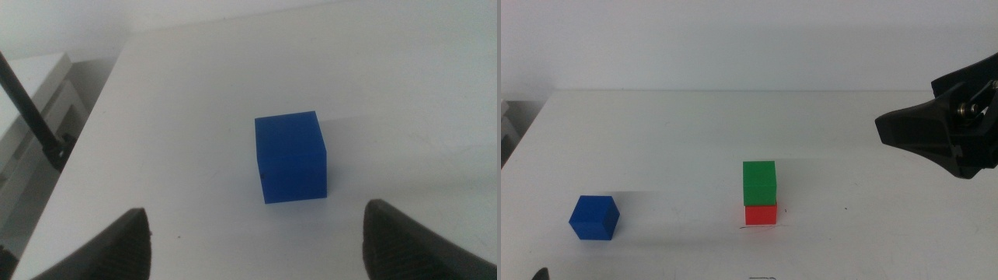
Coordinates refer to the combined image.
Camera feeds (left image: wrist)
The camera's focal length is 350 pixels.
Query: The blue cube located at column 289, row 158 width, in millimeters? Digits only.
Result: 46
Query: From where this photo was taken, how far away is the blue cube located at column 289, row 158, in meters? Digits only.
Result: 0.23
